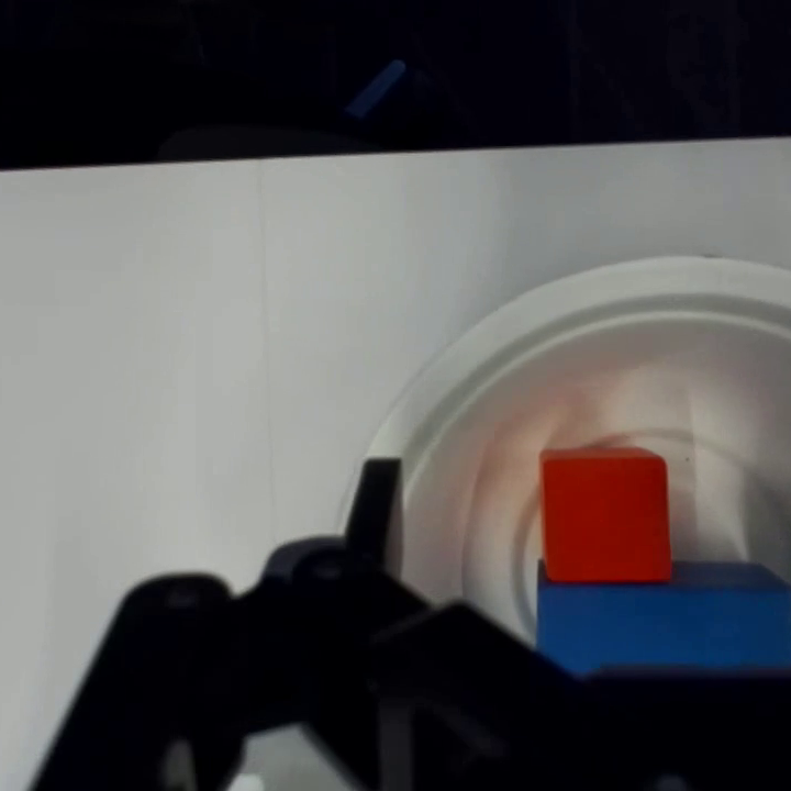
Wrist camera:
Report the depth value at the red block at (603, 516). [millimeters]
I'd say 197 millimeters.
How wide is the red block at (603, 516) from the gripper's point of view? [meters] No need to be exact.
My estimate is 0.03 meters.
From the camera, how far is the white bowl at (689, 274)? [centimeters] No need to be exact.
About 19 centimeters.
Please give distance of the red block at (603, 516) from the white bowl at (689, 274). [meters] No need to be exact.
Somewhere around 0.06 meters.
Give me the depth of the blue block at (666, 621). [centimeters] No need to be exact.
19 centimeters, roughly.
